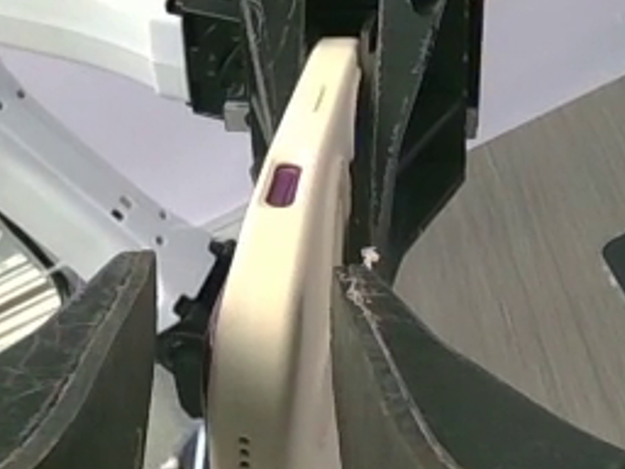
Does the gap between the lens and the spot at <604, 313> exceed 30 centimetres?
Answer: Yes.
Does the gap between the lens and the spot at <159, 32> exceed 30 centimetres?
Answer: Yes.
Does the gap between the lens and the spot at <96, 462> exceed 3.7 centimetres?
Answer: Yes.
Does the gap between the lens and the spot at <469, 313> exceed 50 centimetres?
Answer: Yes.
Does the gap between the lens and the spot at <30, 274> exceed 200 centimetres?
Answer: No.
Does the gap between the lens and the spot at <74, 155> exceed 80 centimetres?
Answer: No.
